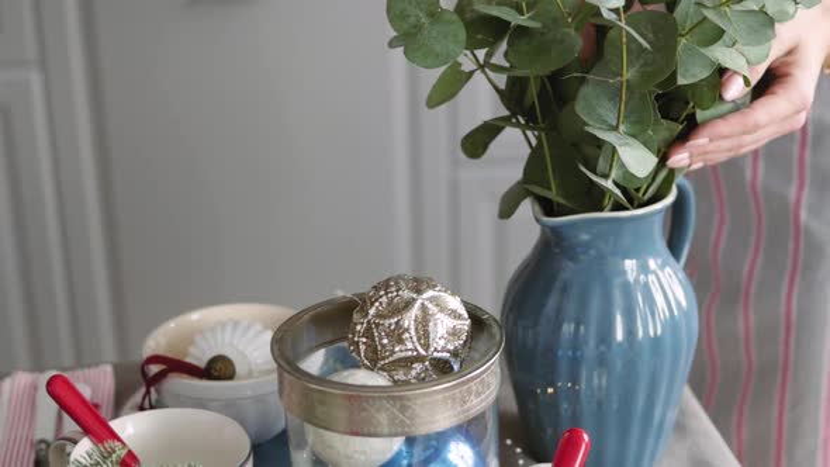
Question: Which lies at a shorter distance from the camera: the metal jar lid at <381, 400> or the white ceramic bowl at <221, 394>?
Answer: the metal jar lid

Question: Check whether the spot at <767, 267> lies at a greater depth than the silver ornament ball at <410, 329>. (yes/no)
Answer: yes

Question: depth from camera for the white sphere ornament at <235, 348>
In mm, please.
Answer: around 1163 mm

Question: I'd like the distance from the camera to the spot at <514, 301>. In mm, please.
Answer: around 1143 mm

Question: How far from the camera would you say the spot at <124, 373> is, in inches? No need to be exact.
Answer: around 52 in

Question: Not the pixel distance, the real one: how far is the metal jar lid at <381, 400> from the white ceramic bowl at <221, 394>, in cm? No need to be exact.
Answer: around 22 cm

